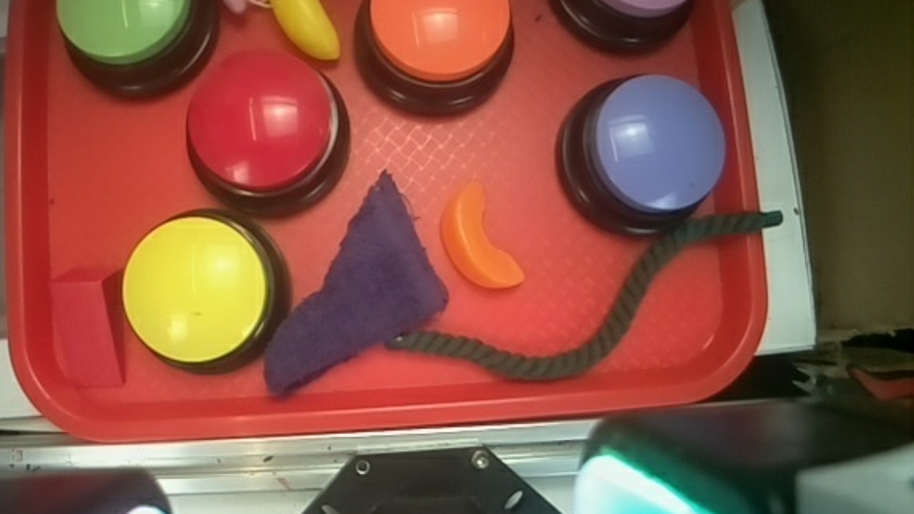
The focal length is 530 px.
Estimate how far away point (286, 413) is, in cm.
28.7
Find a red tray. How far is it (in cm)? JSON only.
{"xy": [106, 402], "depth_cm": 30.3}
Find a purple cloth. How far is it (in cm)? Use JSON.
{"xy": [363, 289], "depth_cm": 28.3}
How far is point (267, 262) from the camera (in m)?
0.27
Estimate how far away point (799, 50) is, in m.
0.30
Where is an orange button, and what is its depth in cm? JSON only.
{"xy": [440, 16], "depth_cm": 26.3}
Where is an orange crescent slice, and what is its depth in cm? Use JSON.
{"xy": [477, 240], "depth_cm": 28.2}
